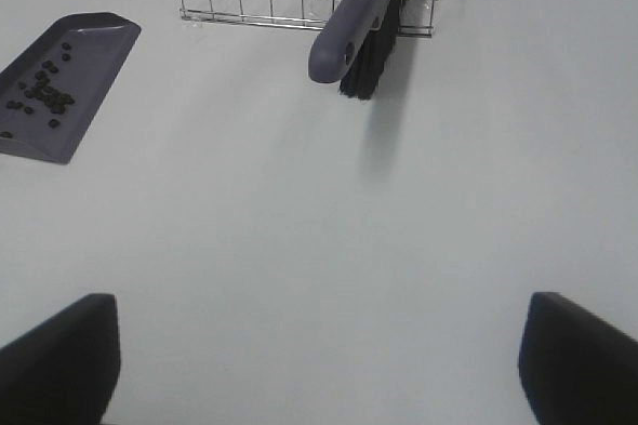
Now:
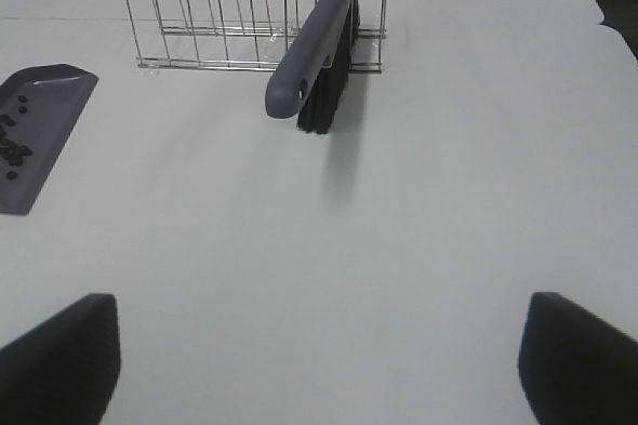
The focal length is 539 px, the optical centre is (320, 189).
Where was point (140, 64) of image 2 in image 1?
[183, 16]
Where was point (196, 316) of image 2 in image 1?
[227, 278]
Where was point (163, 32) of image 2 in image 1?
out of view
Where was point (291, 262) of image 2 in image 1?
[325, 230]
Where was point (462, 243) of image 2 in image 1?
[503, 224]
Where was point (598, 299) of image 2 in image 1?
out of view
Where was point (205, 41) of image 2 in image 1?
out of view
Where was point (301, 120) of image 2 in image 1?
[343, 84]
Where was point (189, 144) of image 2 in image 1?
[229, 102]
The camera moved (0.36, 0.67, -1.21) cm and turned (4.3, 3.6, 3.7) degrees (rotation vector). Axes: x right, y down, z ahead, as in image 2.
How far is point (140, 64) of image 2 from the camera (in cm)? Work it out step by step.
Same point in image 1: (183, 16)
Lens distortion: small
With the camera's turn undone = (183, 16) rotated by (-4.3, -3.6, -3.7) degrees = (140, 67)
Parallax in y = 67 - 64 = 3 px, too small to triangulate
Depth: about 65.5 cm
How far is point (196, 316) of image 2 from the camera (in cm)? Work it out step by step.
Same point in image 1: (227, 278)
Lens distortion: small
With the camera's turn undone = (227, 278) rotated by (-4.3, -3.6, -3.7) degrees = (197, 329)
Parallax in y = 329 - 316 = 13 px
Pixels from centre = 329 - 189 = 140 px
Depth = (focal length * move down - pixels from centre * move ahead) / parallax = (539 * 0.67 - 140 * (-1.21)) / 13 = (361.13 - (-169.4)) / 13 = 530.53 / 13 = 40.8 cm
